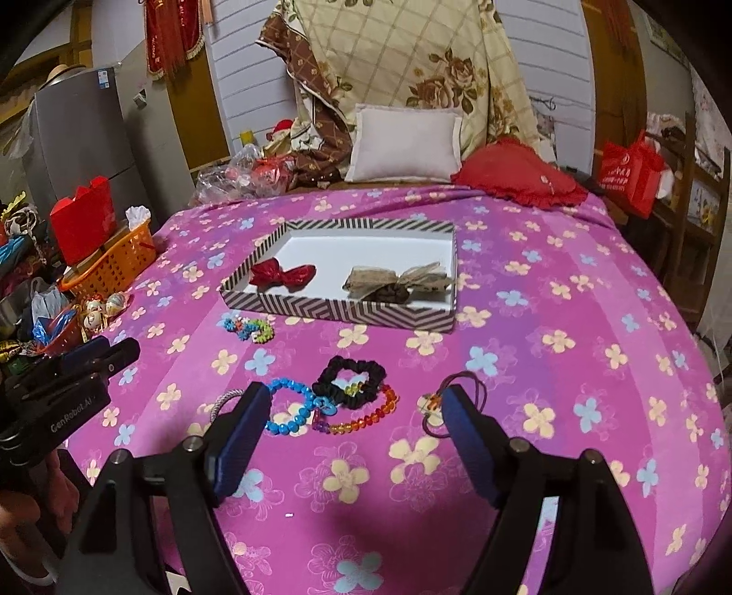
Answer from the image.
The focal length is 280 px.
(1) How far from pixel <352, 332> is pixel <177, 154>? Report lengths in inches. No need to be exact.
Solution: Roughly 67 inches
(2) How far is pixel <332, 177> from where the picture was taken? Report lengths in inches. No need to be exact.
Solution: Roughly 37 inches
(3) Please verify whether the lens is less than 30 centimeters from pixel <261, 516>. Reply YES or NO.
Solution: YES
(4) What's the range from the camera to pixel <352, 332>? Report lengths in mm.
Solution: Roughly 334 millimeters
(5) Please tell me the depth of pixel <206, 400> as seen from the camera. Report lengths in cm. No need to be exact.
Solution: Roughly 28 centimeters
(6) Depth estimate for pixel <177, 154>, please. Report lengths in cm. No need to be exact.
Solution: Roughly 124 centimeters
